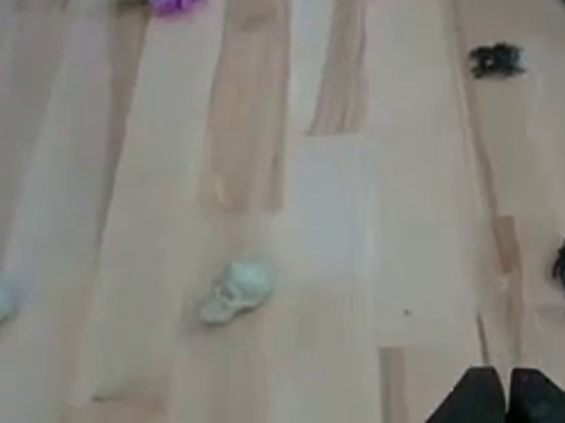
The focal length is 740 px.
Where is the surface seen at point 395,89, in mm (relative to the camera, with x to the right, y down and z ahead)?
(62, -66, 407)

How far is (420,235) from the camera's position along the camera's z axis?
0.342m

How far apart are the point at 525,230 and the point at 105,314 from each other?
0.632 ft

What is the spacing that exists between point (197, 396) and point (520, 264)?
150mm

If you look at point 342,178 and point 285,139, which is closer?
point 342,178

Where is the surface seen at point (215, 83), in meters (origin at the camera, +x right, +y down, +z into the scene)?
(-0.034, -0.070, 0.438)

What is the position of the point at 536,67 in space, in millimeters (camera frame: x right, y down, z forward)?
(138, -80, 397)

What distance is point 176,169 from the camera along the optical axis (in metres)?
0.401

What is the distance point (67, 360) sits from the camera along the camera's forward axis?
1.121 feet

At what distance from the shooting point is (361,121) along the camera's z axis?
0.397 metres

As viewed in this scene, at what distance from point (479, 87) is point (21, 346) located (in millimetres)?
255

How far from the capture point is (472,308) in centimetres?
31.2

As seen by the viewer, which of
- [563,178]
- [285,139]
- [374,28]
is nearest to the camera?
[563,178]

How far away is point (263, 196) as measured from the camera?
1.240 feet

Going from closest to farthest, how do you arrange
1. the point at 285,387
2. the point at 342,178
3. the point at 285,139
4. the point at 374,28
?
the point at 285,387
the point at 342,178
the point at 285,139
the point at 374,28

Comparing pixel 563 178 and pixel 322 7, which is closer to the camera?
pixel 563 178

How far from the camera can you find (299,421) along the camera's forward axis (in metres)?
0.298

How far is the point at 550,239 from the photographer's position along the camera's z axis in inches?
12.76

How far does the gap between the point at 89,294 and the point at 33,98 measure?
0.481ft

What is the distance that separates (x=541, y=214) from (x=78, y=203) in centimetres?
22.7

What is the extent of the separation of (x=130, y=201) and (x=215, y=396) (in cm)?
12.2

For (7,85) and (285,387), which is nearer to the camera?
(285,387)

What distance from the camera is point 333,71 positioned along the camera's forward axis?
42.6 cm
